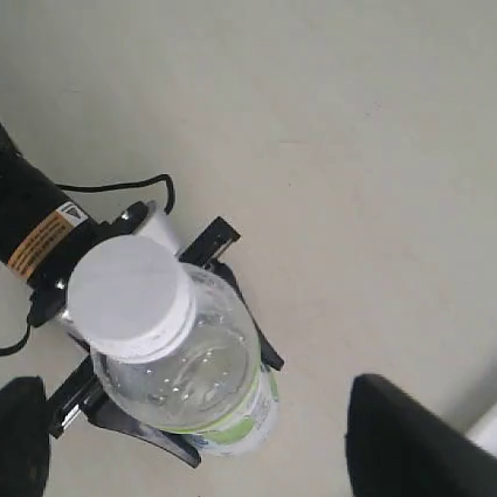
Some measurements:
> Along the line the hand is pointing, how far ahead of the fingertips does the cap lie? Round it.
Still 7 cm.
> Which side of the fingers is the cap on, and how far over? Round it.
2 cm to the left, more or less.
